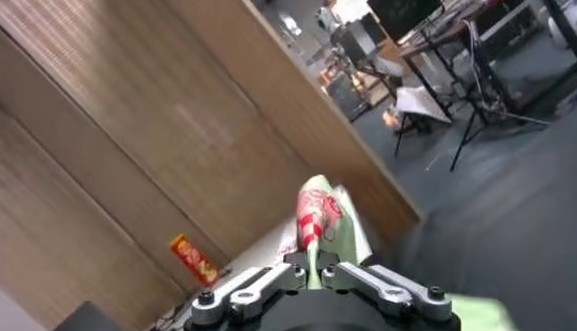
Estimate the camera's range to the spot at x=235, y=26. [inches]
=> Approximately 39.1 in
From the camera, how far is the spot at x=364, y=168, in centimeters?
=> Approximately 105.8 cm
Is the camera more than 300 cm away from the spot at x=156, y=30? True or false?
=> False
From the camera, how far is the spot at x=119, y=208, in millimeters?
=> Approximately 1573 mm
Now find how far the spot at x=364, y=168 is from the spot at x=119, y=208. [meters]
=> Approximately 1.141 m
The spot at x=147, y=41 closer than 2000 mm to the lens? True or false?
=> True
